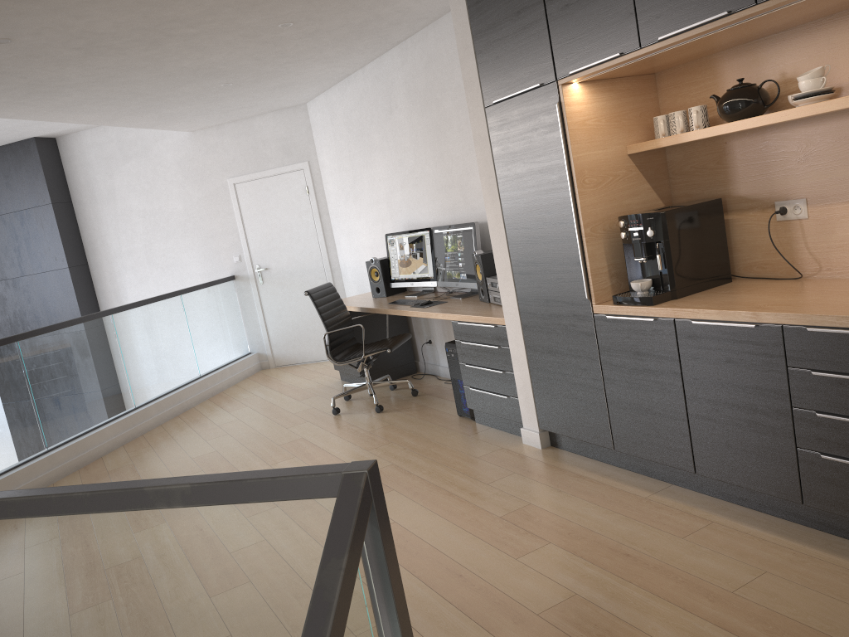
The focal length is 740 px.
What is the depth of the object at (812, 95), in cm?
276.2
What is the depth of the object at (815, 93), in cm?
276.2
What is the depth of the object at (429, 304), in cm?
537.2
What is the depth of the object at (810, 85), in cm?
275.7
